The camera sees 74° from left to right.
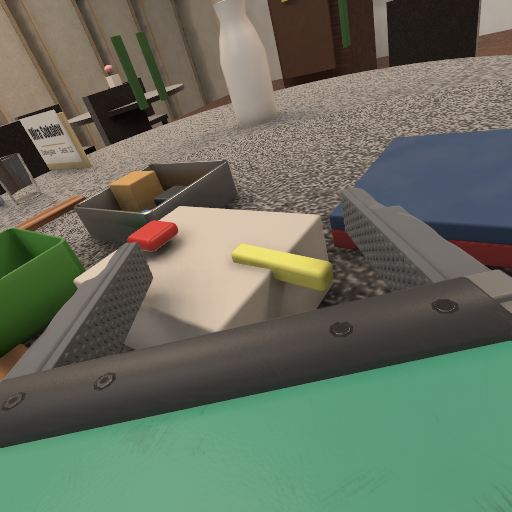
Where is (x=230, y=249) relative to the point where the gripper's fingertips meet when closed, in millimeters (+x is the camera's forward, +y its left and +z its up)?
(28, 9, -7)

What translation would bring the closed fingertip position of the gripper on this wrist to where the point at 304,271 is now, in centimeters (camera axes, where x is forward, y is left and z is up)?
(-1.4, -3.2, -1.9)

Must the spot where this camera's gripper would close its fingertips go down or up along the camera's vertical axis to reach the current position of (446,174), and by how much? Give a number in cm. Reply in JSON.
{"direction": "up", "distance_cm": 5.7}

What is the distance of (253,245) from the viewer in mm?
210

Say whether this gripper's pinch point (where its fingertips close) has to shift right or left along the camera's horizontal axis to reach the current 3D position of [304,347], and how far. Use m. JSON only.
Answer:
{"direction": "right", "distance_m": 0.017}

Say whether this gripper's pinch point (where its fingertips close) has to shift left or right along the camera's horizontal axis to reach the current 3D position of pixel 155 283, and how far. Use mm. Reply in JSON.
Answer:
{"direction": "left", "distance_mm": 53}

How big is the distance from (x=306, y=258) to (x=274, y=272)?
0.063 feet

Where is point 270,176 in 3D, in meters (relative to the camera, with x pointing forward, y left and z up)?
(0.478, -0.020, 0.112)

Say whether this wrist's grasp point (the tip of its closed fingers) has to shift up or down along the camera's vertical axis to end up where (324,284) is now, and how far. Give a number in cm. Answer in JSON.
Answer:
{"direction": "down", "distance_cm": 2.5}

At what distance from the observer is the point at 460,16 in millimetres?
1648

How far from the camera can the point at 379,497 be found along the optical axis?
4.0 cm

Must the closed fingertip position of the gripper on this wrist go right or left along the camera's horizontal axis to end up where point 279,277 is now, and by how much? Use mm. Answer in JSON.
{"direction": "right", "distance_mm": 20}

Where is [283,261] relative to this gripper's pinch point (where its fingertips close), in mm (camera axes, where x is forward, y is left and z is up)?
(-6, -22, -14)

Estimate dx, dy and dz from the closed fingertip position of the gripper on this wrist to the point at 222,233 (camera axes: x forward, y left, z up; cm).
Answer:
(5.0, 1.6, 0.5)

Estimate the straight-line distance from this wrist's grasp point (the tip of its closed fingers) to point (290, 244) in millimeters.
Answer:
31

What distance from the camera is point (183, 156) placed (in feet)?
2.351

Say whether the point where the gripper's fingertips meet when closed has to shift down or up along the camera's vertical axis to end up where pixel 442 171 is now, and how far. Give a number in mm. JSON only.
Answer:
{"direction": "up", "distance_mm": 61}

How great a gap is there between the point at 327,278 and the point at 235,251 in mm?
57

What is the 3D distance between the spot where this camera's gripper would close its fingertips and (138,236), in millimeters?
86

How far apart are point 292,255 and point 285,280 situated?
14mm
